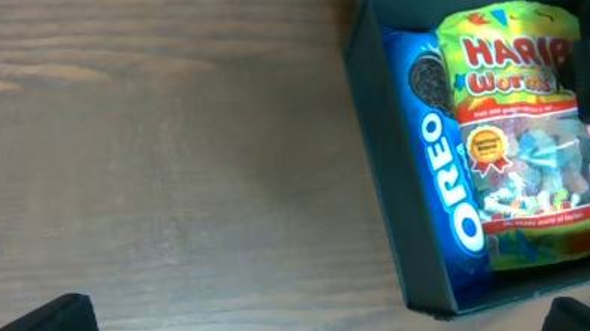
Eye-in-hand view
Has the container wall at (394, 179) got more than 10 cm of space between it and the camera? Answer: Yes
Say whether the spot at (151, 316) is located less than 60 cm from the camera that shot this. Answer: Yes
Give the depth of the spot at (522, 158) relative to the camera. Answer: 30.5 cm
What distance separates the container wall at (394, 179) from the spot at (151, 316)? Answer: 17.3 cm
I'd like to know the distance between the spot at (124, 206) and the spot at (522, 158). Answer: 26.0 cm
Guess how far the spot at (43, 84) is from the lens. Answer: 33.6 cm
